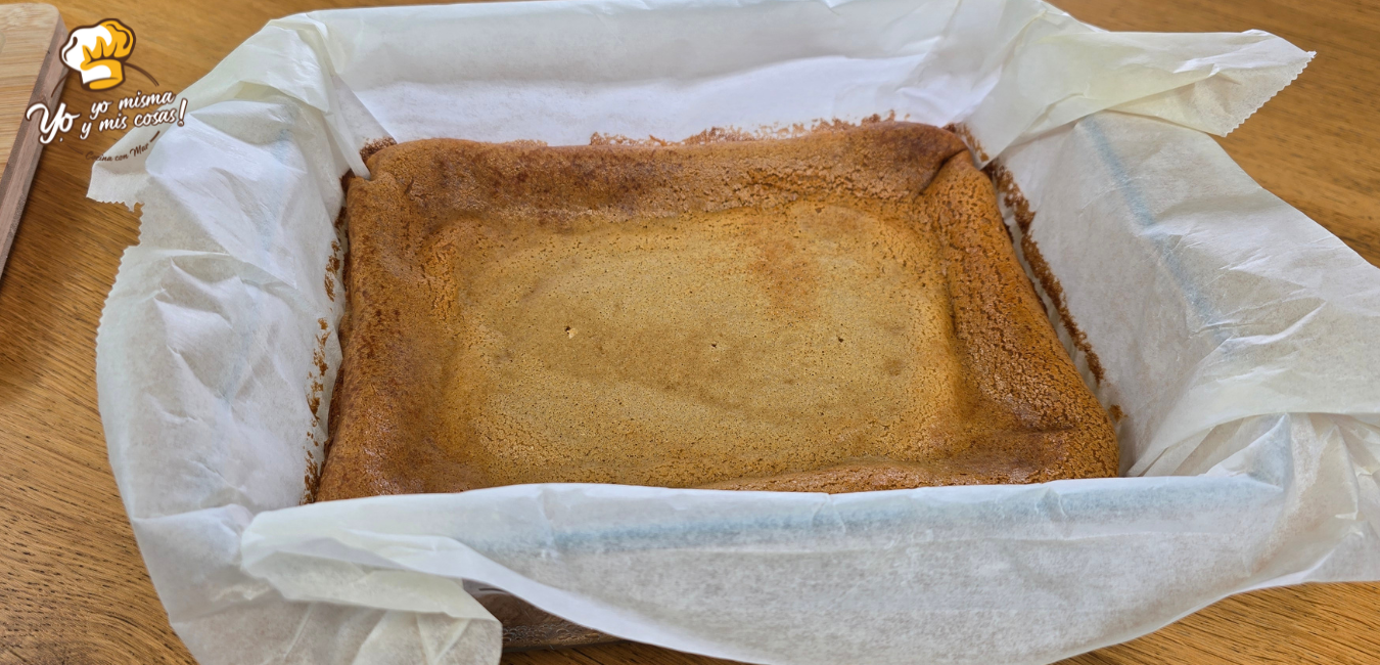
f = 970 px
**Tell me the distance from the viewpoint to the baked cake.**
about 38.1 centimeters

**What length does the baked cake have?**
about 27.0 centimeters

